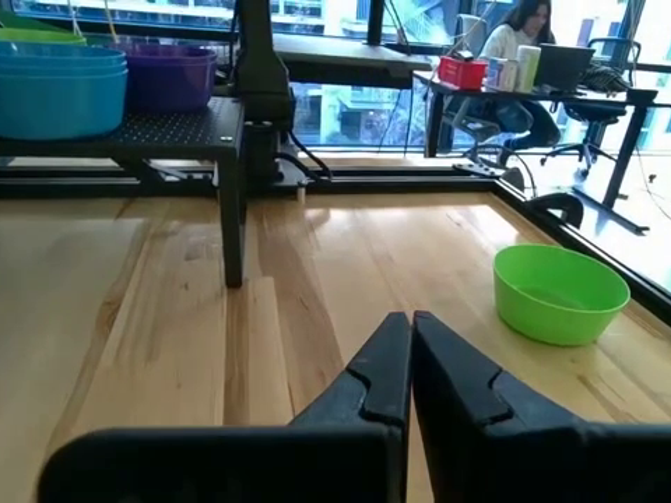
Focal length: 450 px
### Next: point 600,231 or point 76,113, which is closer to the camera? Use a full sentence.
Weighing point 600,231 against point 76,113 for camera distance, the nearer is point 76,113.

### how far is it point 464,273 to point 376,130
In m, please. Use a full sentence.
Measured point to point, point 464,273 and point 376,130 are 3.124 meters apart.

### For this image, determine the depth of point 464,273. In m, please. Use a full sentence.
The distance between the lens and point 464,273 is 0.482 meters.

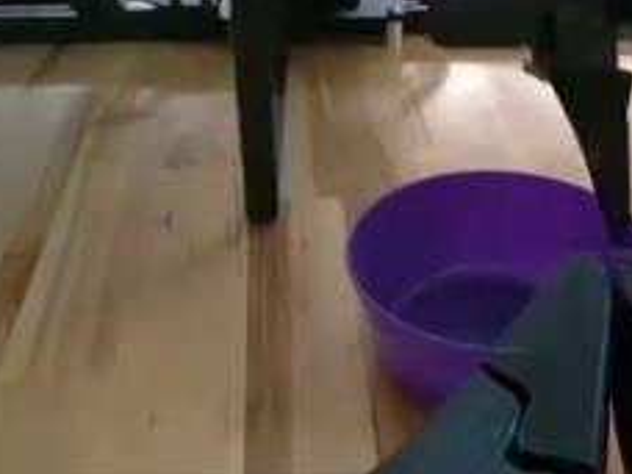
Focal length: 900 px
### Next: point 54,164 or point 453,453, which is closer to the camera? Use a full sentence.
Weighing point 54,164 against point 453,453 for camera distance, the nearer is point 453,453.

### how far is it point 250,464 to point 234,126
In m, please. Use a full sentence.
Measured point to point, point 250,464 and point 234,126 are 0.256 meters apart.

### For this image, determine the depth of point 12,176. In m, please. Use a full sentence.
The distance between the lens and point 12,176 is 0.496 meters.

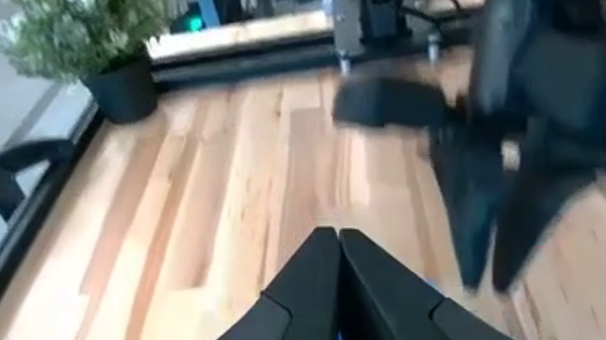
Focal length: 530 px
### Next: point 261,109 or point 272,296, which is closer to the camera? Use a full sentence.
Weighing point 261,109 against point 272,296 for camera distance, the nearer is point 272,296.

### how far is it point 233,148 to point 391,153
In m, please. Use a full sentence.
Measured point to point, point 233,148 and point 391,153 are 0.168 meters apart.

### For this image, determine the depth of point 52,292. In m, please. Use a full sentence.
The distance between the lens and point 52,292 is 0.444 meters.

